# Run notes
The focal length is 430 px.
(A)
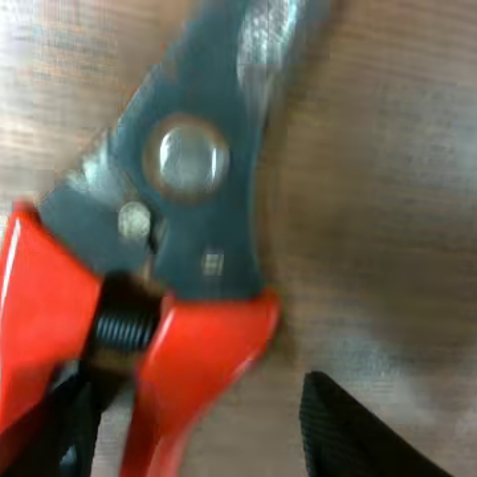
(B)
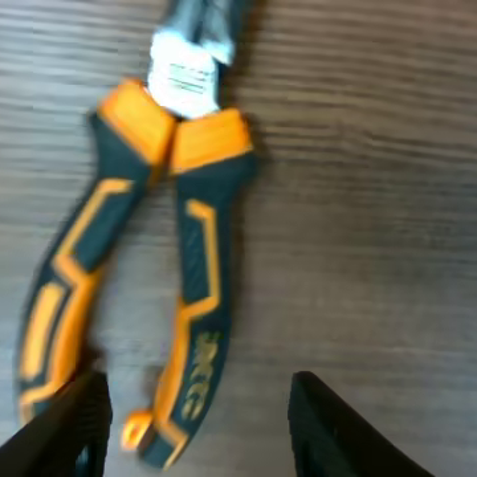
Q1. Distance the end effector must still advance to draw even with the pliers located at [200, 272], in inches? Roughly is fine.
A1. 1 inch

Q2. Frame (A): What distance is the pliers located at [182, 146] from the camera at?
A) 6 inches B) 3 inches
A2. B

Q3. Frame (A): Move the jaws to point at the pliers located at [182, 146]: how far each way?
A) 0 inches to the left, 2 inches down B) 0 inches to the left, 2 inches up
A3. B

